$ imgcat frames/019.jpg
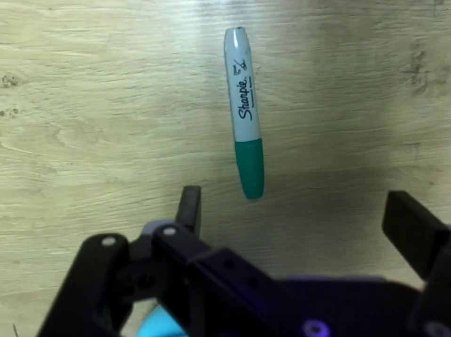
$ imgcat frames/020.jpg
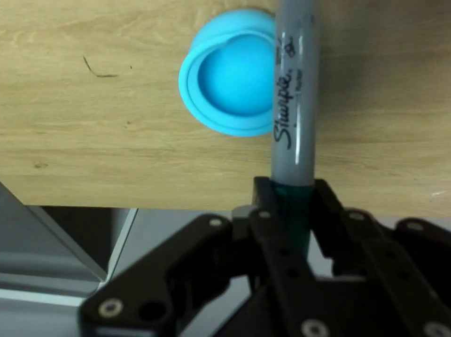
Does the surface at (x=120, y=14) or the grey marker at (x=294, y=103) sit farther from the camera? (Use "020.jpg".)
surface at (x=120, y=14)
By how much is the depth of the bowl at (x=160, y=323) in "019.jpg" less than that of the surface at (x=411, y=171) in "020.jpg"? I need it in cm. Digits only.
10.1
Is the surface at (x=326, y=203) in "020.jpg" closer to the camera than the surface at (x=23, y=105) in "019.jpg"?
yes
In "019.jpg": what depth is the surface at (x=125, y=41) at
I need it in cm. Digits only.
26.9
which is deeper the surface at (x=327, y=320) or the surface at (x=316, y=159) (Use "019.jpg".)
surface at (x=316, y=159)
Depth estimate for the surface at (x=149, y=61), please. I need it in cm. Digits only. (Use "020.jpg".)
36.3
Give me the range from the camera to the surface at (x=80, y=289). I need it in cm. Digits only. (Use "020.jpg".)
92.4
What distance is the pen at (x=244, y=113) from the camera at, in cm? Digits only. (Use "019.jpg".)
27.6
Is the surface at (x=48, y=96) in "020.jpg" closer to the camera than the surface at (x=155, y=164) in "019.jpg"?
no
